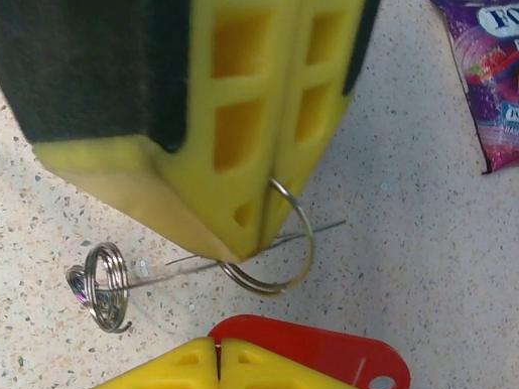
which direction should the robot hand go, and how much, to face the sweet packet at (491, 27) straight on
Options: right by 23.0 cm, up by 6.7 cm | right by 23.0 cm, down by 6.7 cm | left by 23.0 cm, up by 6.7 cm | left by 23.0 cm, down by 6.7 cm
right by 23.0 cm, up by 6.7 cm
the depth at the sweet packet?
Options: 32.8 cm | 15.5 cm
32.8 cm
